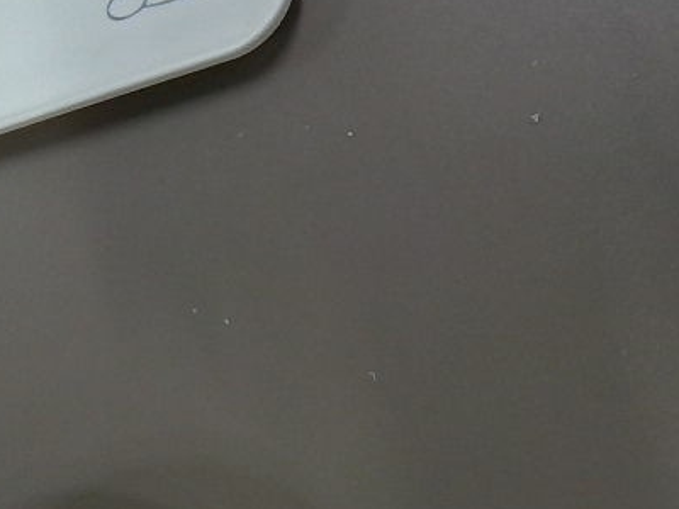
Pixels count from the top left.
### What depth does the camera see the spot at pixel (639,445) at?
Roughly 26.8 centimeters.

### Can you estimate how far the spot at pixel (106,433) is from the spot at pixel (469,372)?
approx 15.5 centimeters

### does the spot at pixel (528,126) sit further than 43 centimeters away from the lens
no

### what depth is the spot at pixel (469,372) at
Around 28.8 centimeters.

